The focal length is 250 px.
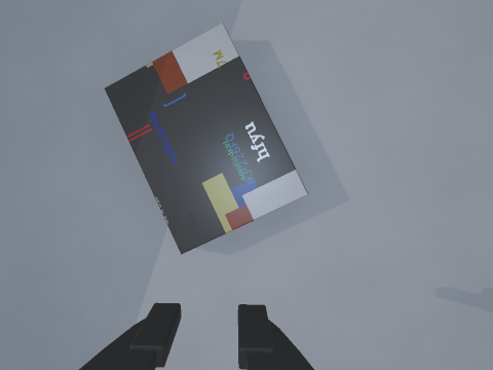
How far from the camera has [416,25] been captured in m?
0.200

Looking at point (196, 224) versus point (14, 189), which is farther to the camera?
point (14, 189)

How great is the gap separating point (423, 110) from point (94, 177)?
26.8cm

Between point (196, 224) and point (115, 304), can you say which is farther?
point (115, 304)

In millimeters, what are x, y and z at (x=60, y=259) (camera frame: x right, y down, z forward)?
(-164, 65, 209)

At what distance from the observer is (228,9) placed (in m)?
0.205

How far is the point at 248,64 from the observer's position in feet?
0.670

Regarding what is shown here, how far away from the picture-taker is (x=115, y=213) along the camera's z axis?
8.16 inches

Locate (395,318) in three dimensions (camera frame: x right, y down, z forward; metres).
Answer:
(0.110, 0.101, 0.200)

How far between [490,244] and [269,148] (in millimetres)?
176

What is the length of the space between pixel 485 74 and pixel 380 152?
0.093 meters

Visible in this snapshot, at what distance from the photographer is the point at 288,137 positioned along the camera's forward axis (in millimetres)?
203

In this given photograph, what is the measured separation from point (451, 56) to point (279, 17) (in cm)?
13.1

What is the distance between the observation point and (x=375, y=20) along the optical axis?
0.201 meters

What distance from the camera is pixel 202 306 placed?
8.05 inches

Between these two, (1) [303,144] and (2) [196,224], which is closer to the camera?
(2) [196,224]

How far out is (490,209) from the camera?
198 millimetres
